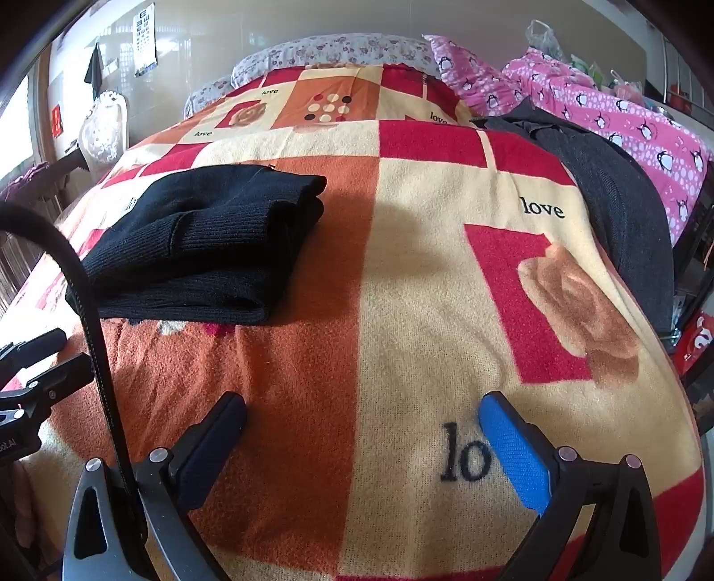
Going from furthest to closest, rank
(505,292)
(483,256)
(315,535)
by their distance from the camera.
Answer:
(483,256)
(505,292)
(315,535)

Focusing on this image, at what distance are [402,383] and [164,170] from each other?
428 mm

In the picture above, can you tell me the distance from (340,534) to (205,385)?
9.0 cm

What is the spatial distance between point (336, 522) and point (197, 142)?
77.8cm

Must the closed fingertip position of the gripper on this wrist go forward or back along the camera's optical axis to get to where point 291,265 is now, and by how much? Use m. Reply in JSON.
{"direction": "forward", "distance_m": 0.036}

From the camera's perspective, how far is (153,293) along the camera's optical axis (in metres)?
0.140

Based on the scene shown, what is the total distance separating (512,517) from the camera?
71 millimetres

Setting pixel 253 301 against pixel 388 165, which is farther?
pixel 388 165

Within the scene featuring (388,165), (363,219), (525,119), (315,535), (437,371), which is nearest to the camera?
(315,535)

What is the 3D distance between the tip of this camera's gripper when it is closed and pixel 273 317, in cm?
6.1

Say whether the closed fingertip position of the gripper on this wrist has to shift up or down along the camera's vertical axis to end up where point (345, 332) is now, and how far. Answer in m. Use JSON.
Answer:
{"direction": "up", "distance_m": 0.028}

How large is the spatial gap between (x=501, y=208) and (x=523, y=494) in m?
0.255

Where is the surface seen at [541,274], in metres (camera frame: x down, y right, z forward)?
(-0.031, 0.135, 0.169)

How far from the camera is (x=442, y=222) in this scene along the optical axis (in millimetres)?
218

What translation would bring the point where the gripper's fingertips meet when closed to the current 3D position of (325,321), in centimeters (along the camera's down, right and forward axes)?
(-3.3, -1.9, 1.4)

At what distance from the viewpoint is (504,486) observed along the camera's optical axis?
8.1 centimetres

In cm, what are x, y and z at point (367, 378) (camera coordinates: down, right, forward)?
(2.8, 0.4, 12.0)

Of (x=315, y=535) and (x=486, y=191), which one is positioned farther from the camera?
(x=486, y=191)

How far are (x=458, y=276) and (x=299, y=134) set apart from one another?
0.896ft

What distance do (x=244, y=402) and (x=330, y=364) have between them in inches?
1.69

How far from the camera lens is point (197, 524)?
0.070 metres

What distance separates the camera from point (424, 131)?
27.5cm

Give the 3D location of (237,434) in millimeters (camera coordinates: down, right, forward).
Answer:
(47, -48, 94)

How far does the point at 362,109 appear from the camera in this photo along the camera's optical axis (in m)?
0.583

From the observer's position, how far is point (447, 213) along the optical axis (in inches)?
8.93

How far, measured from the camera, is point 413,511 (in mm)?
79
